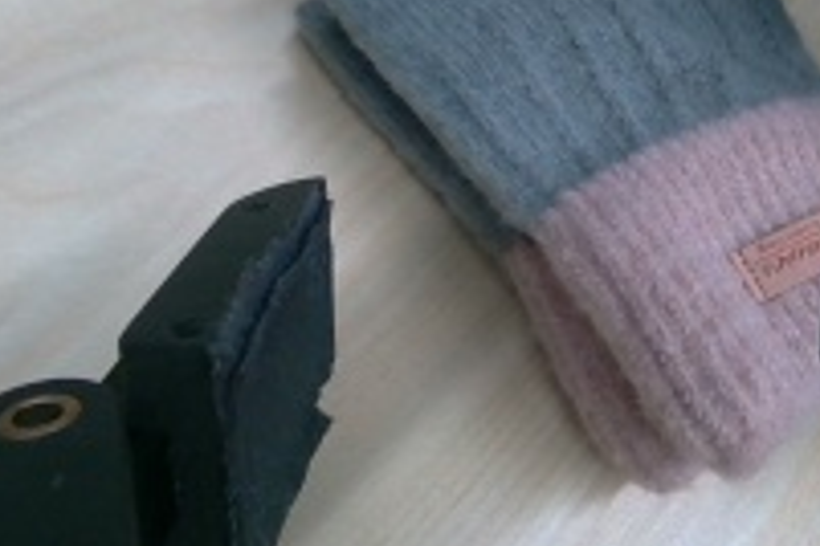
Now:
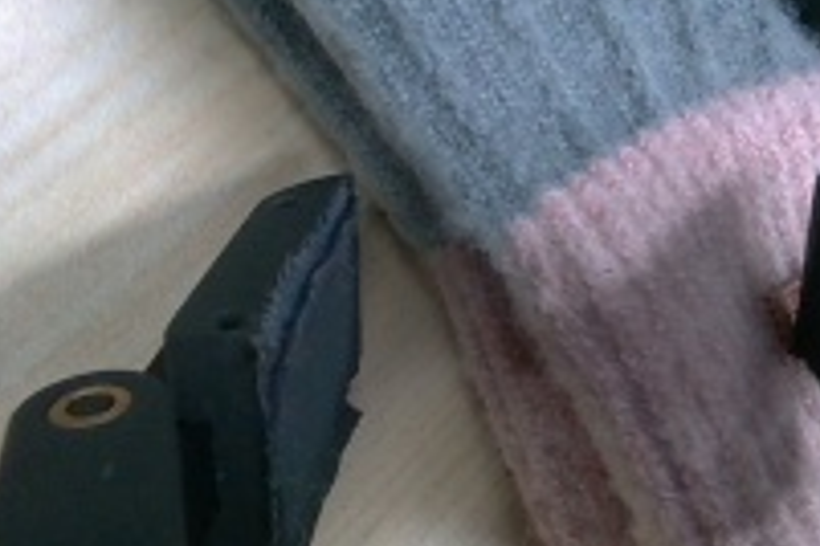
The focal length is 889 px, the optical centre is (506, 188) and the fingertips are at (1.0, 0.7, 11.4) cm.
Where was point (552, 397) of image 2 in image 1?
[581, 322]
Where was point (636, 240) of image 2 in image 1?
[622, 215]
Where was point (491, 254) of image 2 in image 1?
[534, 236]
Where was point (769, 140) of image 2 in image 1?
[726, 153]
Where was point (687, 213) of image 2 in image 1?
[663, 200]
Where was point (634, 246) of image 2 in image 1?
[621, 219]
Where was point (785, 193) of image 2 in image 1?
[744, 186]
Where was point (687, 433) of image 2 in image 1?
[663, 331]
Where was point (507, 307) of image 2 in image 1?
[548, 270]
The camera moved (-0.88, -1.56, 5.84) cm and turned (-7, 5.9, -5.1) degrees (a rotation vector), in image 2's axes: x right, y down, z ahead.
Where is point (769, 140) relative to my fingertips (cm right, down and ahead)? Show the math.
In image 1: (726, 153)
Lens distortion: small
Without the rotation = (726, 153) rotated by (7, -5.9, 5.1) degrees = (640, 61)
Disparity in x = 640 - 769 = -129 px
Pixels from centre = 640 - 506 = 134 px
Depth = (focal length * move right - pixels from centre * move ahead) / disparity = (889 * (-0.88) - 134 * 5.84) / (-129) = (-782.32 - 782.56) / (-129) = -1564.88 / (-129) = 12.1 cm
Right of the camera = (x - centre x) * depth / focal length = (769 - 506) * 12.1 / 889 = 3.6 cm
Down from the camera = (y - centre y) * depth / focal length = (140 - 188) * 12.1 / 889 = -0.7 cm
Offset = (right, down, depth) - fingertips = (3.6, -0.7, 12.1) - (1.0, 0.7, 11.4) = (2.6, -1.4, 0.7) cm
Would the fingertips close on that exact spot? maybe
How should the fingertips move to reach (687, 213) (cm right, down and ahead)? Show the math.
In image 1: (663, 200)
Lens distortion: small
Without the rotation = (663, 200) rotated by (7, -5.9, 5.1) degrees = (574, 101)
Disparity in x = 574 - 687 = -113 px
Pixels from centre = 574 - 506 = 68 px
Depth = (focal length * move right - pixels from centre * move ahead) / disparity = (889 * (-0.88) - 68 * 5.84) / (-113) = (-782.32 - 397.12) / (-113) = -1179.44 / (-113) = 10.4 cm
Right of the camera = (x - centre x) * depth / focal length = (687 - 506) * 10.4 / 889 = 2.1 cm
Down from the camera = (y - centre y) * depth / focal length = (213 - 188) * 10.4 / 889 = 0.3 cm
Offset = (right, down, depth) - fingertips = (2.1, 0.3, 10.4) - (1.0, 0.7, 11.4) = (1.1, -0.4, -1.0) cm
Would the fingertips close on that exact spot? yes
